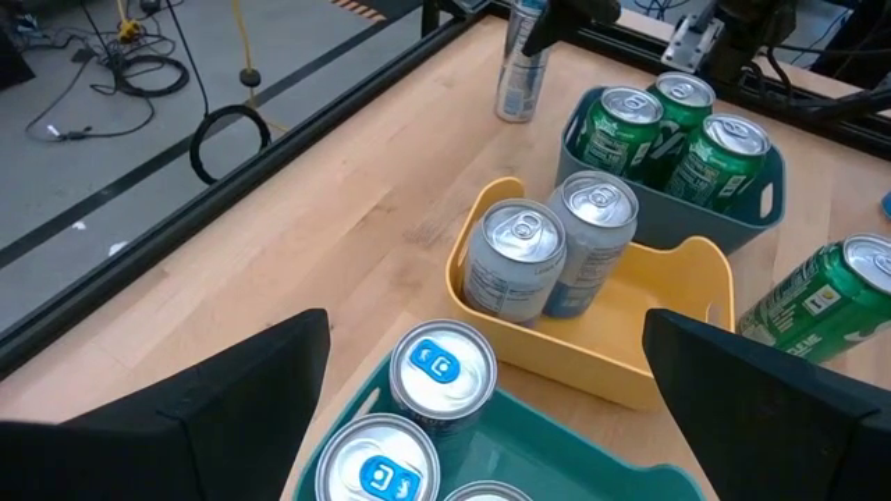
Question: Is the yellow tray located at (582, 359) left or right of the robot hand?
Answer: Right

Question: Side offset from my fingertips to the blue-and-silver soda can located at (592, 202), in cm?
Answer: 8.8 cm to the right

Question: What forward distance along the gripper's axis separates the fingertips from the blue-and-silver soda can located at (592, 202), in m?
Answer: About 0.211 m

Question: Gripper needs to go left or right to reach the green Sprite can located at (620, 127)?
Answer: Right

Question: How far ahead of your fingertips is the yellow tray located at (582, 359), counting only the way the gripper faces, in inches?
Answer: About 6.6 in

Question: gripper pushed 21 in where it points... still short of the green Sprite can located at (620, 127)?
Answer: No

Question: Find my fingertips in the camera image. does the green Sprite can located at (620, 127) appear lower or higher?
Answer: Higher

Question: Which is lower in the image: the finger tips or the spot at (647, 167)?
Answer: The finger tips

